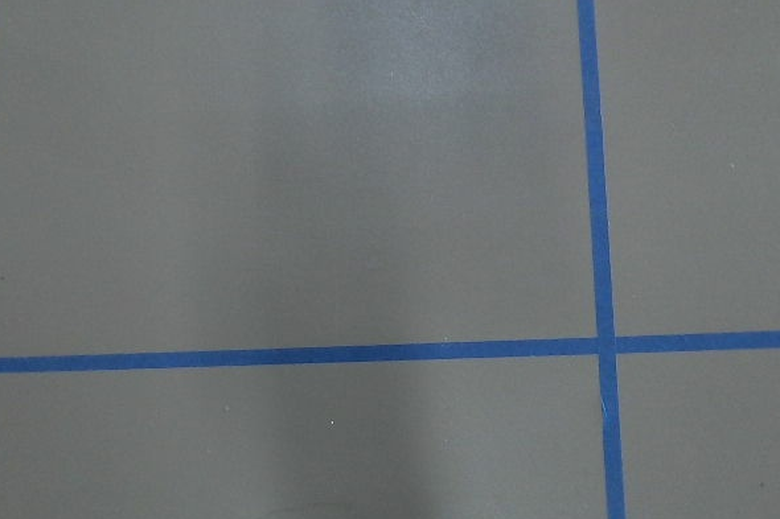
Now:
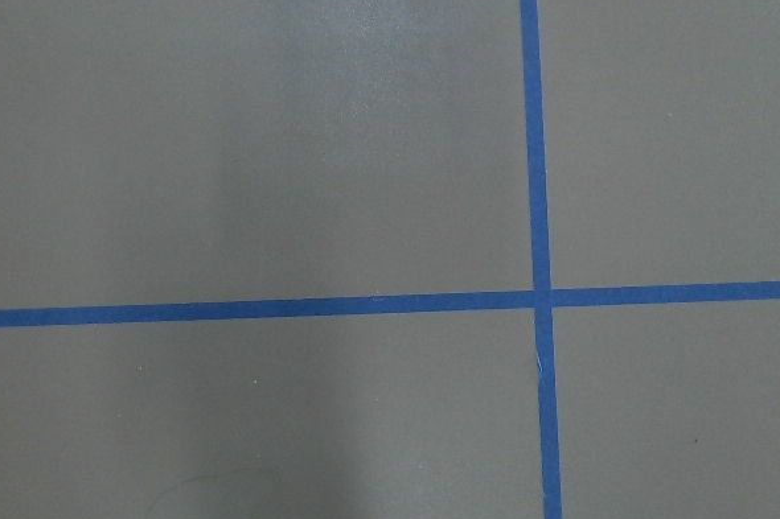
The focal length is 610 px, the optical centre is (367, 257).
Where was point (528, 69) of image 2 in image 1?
[589, 125]
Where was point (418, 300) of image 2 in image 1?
[485, 347]
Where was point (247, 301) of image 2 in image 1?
[325, 347]
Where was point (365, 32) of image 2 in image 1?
[432, 94]
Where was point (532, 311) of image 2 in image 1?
[596, 357]
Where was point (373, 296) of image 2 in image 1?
[442, 343]
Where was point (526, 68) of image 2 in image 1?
[587, 124]
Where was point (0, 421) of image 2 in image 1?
[104, 455]
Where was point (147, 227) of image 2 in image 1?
[233, 279]
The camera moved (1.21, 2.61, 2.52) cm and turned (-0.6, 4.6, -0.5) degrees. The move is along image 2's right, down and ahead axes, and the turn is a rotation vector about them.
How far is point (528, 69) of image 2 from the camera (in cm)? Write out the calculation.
Match in image 1: (589, 125)
Lens distortion: small
With the camera's turn undone = (589, 125) rotated by (0.6, -4.6, 0.5) degrees = (537, 123)
Parallax in y = 123 − 69 = 54 px
Pixels from centre = 123 − 257 = -134 px
Depth = (focal length × move down − pixels from centre × move ahead) / parallax = (610 × 2.61 − (-134) × 2.52) / 54 = (1592.1 − (-337.68)) / 54 = 1929.78 / 54 = 35.7 cm
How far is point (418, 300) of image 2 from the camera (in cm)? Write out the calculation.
Match in image 1: (485, 347)
Lens distortion: small
With the camera's turn undone = (485, 347) rotated by (0.6, -4.6, 0.5) degrees = (434, 340)
Parallax in y = 340 − 300 = 40 px
Pixels from centre = 340 − 257 = 83 px
Depth = (focal length × move down − pixels from centre × move ahead) / parallax = (610 × 2.61 − 83 × 2.52) / 40 = (1592.1 − 209.16) / 40 = 1382.94 / 40 = 34.6 cm
